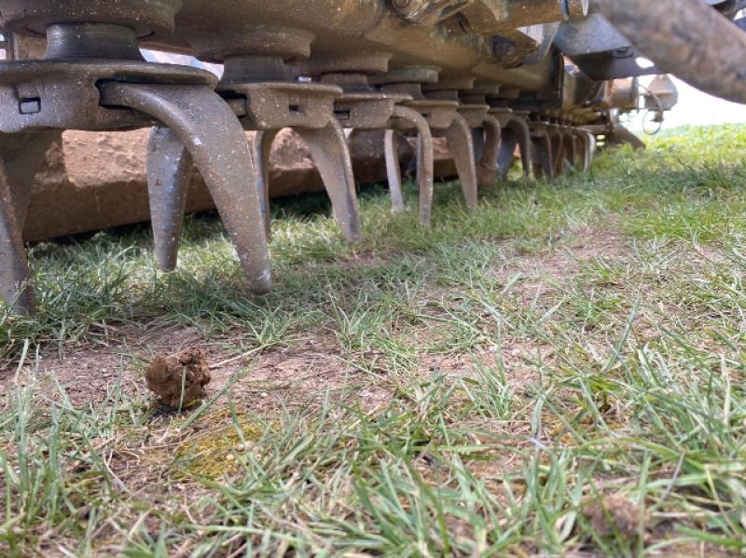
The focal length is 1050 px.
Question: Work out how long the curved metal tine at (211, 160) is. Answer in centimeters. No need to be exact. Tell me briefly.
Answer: Roughly 25 centimeters at its longest.

